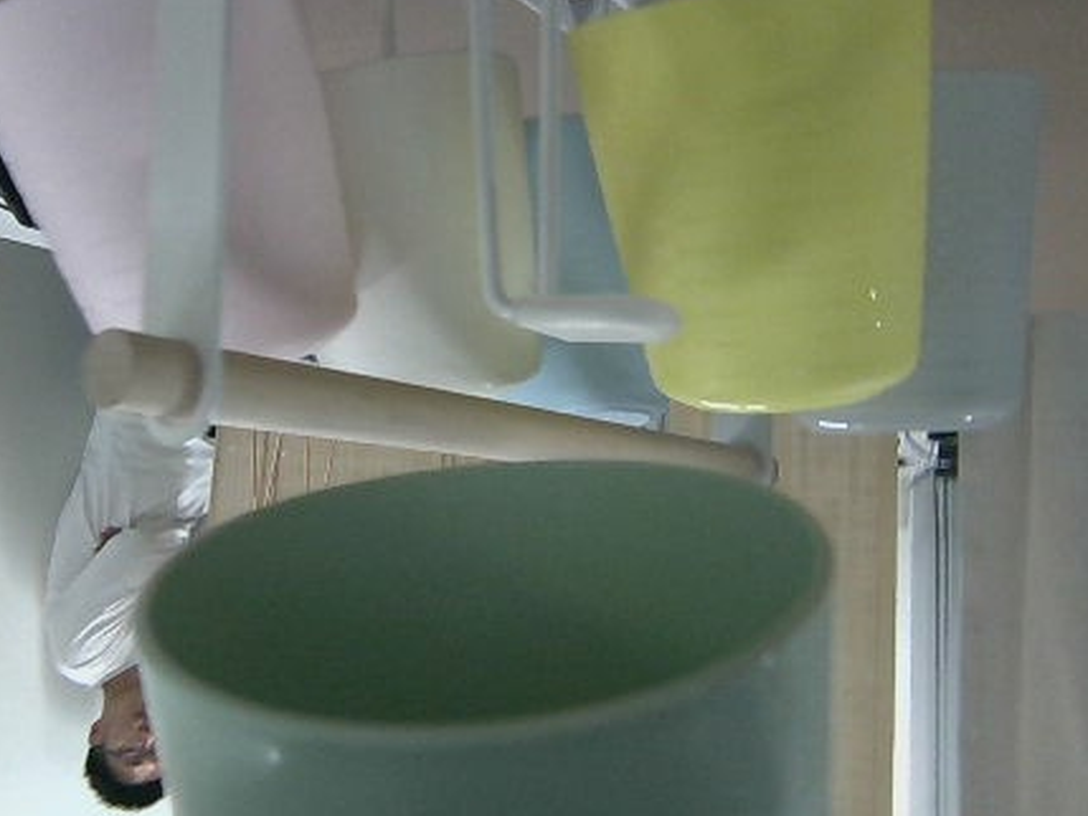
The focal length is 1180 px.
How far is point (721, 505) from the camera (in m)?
0.156
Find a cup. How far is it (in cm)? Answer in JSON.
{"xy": [480, 693], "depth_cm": 17.3}
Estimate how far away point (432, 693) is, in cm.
17.1
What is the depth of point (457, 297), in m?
0.279
